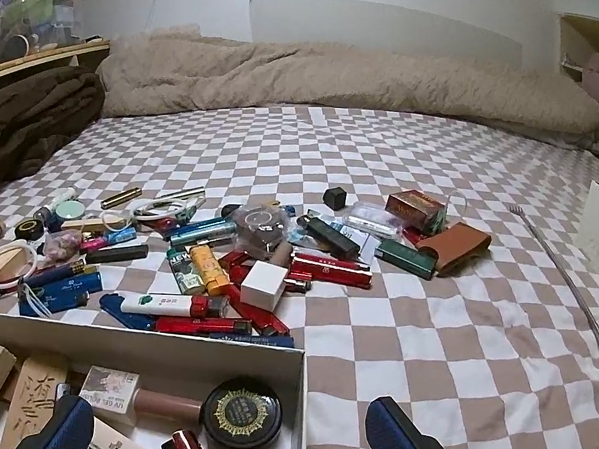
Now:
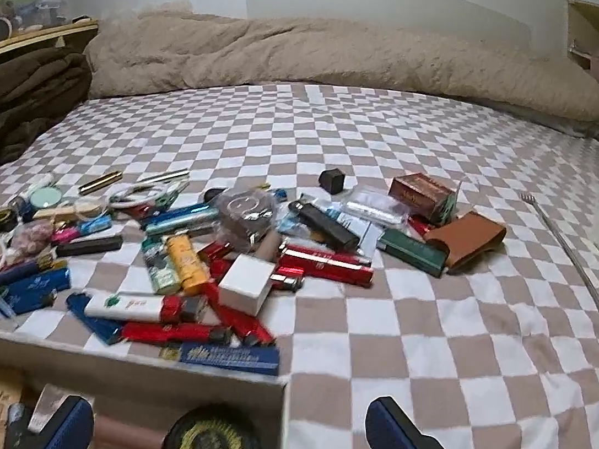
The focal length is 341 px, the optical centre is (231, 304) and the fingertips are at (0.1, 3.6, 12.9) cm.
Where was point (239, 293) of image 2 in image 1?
[259, 290]
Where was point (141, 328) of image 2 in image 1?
[173, 321]
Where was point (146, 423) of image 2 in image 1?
[183, 394]
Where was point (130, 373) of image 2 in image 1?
[170, 352]
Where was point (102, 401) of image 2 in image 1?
[142, 379]
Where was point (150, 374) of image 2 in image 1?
[189, 350]
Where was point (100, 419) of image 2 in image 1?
[141, 393]
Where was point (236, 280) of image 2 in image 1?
[254, 281]
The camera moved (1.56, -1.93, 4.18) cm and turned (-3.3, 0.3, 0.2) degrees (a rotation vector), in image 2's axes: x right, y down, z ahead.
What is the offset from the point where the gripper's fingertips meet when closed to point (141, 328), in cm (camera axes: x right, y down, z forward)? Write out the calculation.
In image 1: (173, 321)
Lens distortion: too large to triangulate
Estimated depth ≈ 24.9 cm
Right of the camera ≈ -6.8 cm
Down from the camera ≈ 1.8 cm
From the fingertips = (right, down, depth) − fingertips = (-6.8, 1.8, 24.9) − (0.1, 3.6, 12.9) = (-6.9, -1.8, 12.0) cm
Between the fingers? no
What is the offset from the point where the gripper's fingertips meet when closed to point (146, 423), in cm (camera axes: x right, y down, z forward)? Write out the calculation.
In image 1: (183, 394)
Lens distortion: too large to triangulate
Estimated depth ≈ 17.9 cm
Right of the camera ≈ -4.7 cm
Down from the camera ≈ 6.7 cm
From the fingertips = (right, down, depth) − fingertips = (-4.7, 6.7, 17.9) − (0.1, 3.6, 12.9) = (-4.8, 3.1, 5.0) cm
Between the fingers? no
